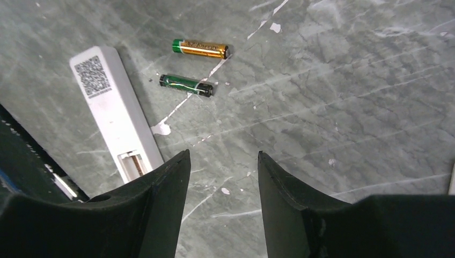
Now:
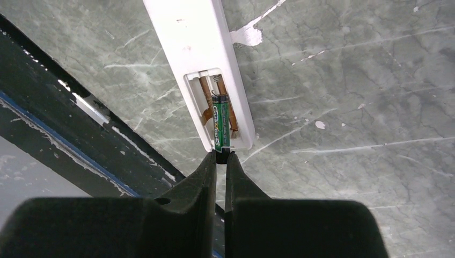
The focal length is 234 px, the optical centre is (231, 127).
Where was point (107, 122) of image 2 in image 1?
[75, 196]
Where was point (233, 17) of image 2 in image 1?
[151, 118]
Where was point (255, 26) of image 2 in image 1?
[165, 123]
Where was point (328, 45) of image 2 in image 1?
[211, 131]
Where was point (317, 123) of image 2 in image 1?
[222, 189]
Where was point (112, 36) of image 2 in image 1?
[82, 133]
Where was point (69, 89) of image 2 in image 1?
[51, 171]
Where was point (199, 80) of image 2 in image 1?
[132, 158]
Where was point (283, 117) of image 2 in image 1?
[197, 186]
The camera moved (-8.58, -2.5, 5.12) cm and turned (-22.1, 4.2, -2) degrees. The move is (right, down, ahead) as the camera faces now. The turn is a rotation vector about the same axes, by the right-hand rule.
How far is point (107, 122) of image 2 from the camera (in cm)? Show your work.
In image 1: (75, 196)
Lens distortion: small
With the camera's turn undone = (75, 196) rotated by (22.1, -4.2, 2) degrees = (54, 99)
Parallax in x = 54 − 107 = -53 px
Pixels from centre = 54 − 231 = -177 px
Depth = (focal length × move right − pixels from centre × move ahead) ÷ parallax = (234 × (-8.58) − (-177) × 5.12) ÷ (-53) = (-2007.72 − (-906.24)) ÷ (-53) = -1101.48 ÷ (-53) = 20.8 cm
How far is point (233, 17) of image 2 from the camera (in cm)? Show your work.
In image 1: (151, 118)
Lens distortion: small
With the camera's turn undone = (151, 118) rotated by (22.1, -4.2, 2) degrees = (124, 16)
Parallax in x = 124 − 233 = -109 px
Pixels from centre = 124 − 231 = -107 px
Depth = (focal length × move right − pixels from centre × move ahead) ÷ parallax = (234 × (-8.58) − (-107) × 5.12) ÷ (-109) = (-2007.72 − (-547.84)) ÷ (-109) = -1459.88 ÷ (-109) = 13.4 cm
